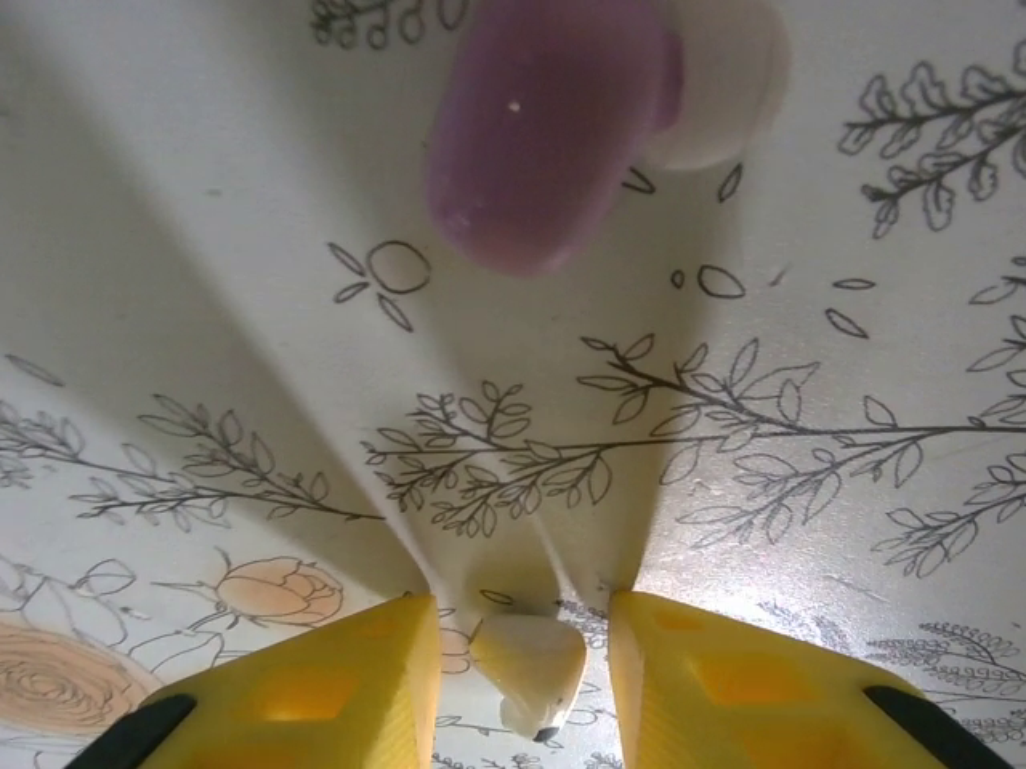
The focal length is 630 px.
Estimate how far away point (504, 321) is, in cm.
6.3
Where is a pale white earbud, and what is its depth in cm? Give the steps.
Pixel: (533, 657)
Endpoints: (471, 648), (575, 693)
Size in the image = √((575 - 471)² + (693 - 648)²) = 113 px
Physical size ≈ 1.6 cm
Depth = focal length · physical size / size in the image = 630 · 1.6 / 113 = 8.9 cm
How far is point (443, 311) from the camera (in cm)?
6.3
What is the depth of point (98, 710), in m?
0.115
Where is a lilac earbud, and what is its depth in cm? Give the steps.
Pixel: (568, 88)
Endpoints: (432, 137), (749, 137)
Size in the image = 749 - 432 = 317 px
Physical size ≈ 2.6 cm
Depth = focal length · physical size / size in the image = 630 · 2.6 / 317 = 5.2 cm
